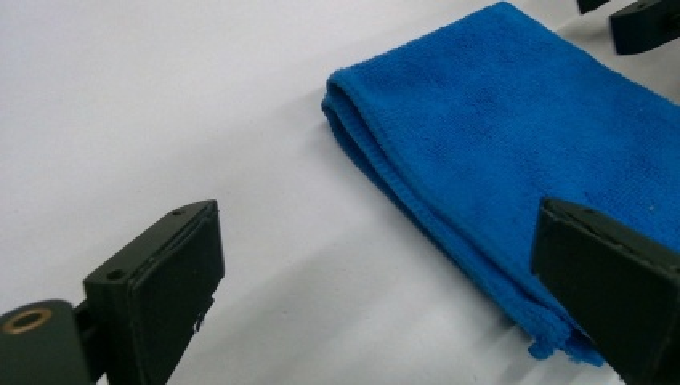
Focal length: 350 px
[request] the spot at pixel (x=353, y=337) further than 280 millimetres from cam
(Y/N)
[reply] N
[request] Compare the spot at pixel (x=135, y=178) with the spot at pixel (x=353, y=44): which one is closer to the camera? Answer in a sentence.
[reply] It's the spot at pixel (x=135, y=178).
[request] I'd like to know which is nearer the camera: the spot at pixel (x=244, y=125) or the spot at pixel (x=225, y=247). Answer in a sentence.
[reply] The spot at pixel (x=225, y=247) is nearer.
